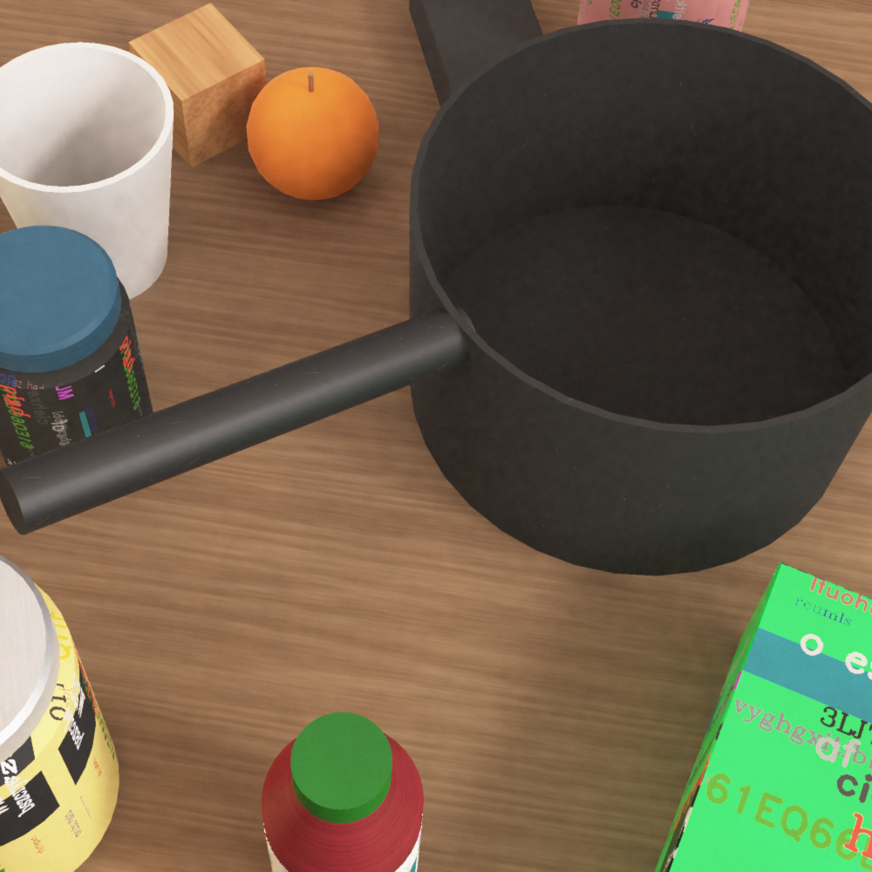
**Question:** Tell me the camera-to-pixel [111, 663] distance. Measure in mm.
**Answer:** 594 millimeters, roughly.

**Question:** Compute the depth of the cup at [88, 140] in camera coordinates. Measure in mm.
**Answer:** Approximately 678 millimeters.

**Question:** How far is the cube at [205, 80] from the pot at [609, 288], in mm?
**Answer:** roughly 205 millimeters

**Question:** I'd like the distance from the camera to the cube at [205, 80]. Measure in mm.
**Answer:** About 696 millimeters from the camera.

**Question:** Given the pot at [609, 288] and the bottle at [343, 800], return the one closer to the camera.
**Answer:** Closer: the bottle

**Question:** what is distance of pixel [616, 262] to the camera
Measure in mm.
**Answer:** Looks like 703 millimeters.

